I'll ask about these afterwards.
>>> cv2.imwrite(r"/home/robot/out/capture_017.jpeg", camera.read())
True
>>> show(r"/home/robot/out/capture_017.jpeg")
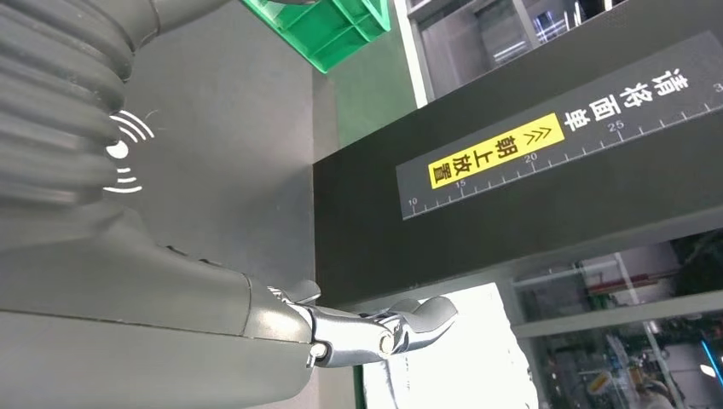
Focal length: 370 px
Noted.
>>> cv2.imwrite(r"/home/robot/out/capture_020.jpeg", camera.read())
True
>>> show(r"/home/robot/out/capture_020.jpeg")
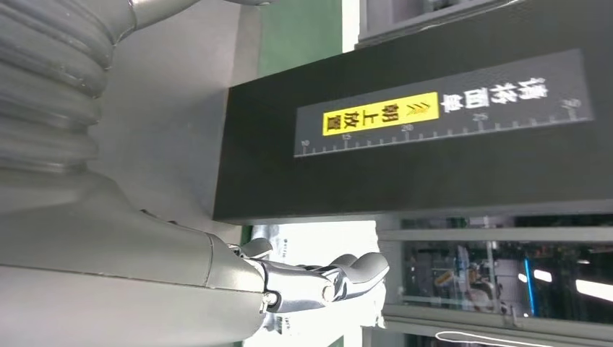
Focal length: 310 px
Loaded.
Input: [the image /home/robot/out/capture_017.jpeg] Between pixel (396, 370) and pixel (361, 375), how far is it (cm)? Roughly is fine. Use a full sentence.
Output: A string stretched from pixel (361, 375) to pixel (396, 370) would measure 4 cm.
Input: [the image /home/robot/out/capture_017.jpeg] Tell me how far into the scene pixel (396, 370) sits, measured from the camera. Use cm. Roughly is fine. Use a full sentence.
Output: Pixel (396, 370) sits 37 cm from the camera.
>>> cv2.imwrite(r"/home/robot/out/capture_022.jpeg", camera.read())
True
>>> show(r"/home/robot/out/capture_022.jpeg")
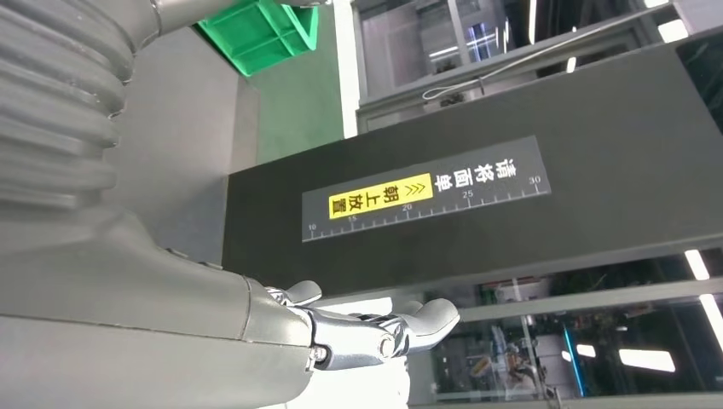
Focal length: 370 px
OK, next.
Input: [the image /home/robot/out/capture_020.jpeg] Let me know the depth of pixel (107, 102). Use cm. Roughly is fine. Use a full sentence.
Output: Measured from the camera, pixel (107, 102) is 23 cm away.
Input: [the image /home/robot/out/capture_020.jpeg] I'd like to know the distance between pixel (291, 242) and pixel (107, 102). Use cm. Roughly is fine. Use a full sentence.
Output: The distance of pixel (291, 242) from pixel (107, 102) is about 22 cm.
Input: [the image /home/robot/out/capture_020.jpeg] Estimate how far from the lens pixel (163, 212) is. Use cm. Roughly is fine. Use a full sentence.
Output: In camera coordinates, pixel (163, 212) has a depth of 27 cm.
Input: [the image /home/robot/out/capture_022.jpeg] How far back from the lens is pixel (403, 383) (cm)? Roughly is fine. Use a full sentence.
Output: From the lens, pixel (403, 383) is about 56 cm away.
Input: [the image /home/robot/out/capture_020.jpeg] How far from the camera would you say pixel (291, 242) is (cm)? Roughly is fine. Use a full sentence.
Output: Seen from the camera, pixel (291, 242) lies at a depth of 35 cm.
